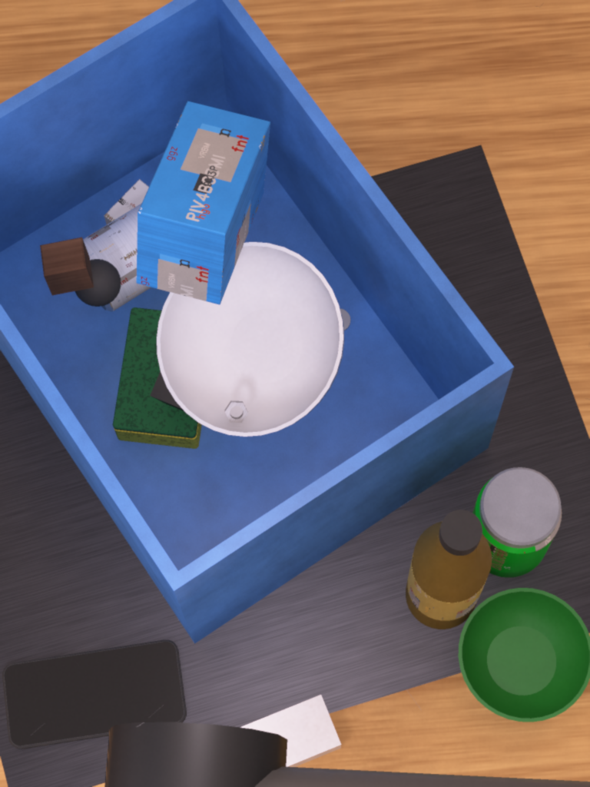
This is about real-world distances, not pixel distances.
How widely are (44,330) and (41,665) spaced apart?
295 millimetres

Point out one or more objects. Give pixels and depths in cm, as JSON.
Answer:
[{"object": "block", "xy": [66, 266], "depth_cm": 146.0}, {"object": "bowl", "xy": [525, 655], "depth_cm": 149.3}]

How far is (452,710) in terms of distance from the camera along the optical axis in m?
1.485

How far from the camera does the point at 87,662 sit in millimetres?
1492

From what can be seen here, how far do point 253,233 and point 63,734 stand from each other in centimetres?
46.7

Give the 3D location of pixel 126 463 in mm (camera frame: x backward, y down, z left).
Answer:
(-1549, 60, 144)

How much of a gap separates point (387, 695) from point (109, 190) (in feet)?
1.682

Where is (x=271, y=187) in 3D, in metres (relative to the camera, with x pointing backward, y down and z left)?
(-1.625, -0.185, 0.021)

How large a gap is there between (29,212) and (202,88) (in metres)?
0.185

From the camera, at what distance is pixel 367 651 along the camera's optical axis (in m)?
1.500

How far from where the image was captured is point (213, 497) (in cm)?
153.9

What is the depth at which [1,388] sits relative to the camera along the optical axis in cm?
157.4

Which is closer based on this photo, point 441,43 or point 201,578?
point 201,578

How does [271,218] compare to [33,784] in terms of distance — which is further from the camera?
[271,218]

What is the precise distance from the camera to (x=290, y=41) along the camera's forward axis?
167.2 cm

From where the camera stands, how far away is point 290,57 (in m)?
1.667

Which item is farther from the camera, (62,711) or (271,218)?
(271,218)

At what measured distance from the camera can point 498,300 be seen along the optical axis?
5.223 ft
